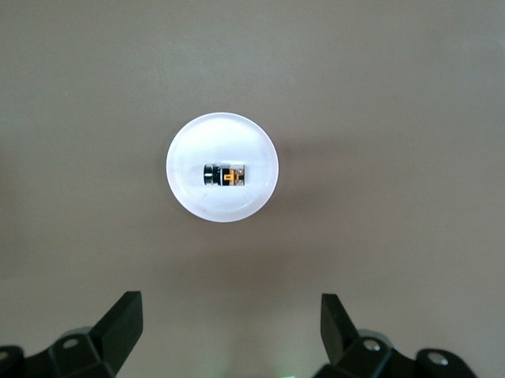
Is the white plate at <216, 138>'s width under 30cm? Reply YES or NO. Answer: YES
